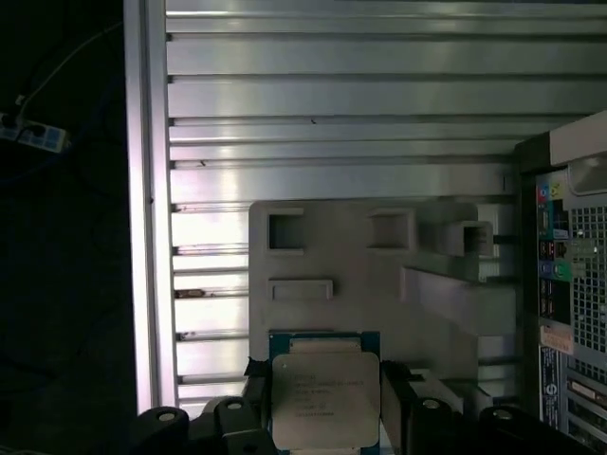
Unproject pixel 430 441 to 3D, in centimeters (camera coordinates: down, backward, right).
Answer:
(5.5, -9.8, 3.4)

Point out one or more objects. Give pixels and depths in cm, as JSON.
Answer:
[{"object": "cpu", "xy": [324, 399], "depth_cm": 14.7}, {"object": "grey tray", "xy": [360, 275], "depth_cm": 35.0}, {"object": "table", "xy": [332, 95], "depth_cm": 35.6}]

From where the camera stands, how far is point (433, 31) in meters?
0.362

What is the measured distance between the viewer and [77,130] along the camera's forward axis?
1129 millimetres

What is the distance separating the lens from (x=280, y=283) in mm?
334

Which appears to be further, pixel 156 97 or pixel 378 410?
pixel 156 97

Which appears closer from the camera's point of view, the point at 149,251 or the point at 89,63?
the point at 149,251

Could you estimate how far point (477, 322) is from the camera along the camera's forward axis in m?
0.214

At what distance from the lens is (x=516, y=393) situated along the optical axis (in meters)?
0.367

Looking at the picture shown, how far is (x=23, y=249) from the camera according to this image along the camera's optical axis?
112.0 cm

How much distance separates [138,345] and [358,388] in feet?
0.862

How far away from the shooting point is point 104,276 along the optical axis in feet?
3.718

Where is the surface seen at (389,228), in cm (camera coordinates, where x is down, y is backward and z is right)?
(-0.4, -35.2, 8.2)

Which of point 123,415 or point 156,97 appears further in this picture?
point 123,415

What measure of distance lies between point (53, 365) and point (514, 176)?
131.6 cm

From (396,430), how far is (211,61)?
0.340 m

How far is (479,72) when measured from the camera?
36.4 centimetres

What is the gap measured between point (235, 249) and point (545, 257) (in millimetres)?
284
